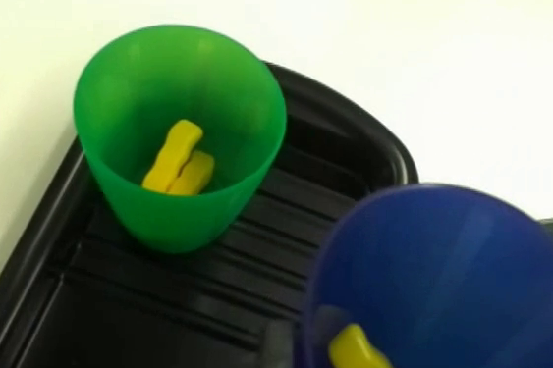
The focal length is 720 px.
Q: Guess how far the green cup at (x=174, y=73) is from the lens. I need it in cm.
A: 29.7 cm
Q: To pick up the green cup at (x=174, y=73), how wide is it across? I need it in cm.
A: 7.9 cm
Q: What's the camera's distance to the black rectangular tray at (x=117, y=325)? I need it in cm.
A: 31.1 cm
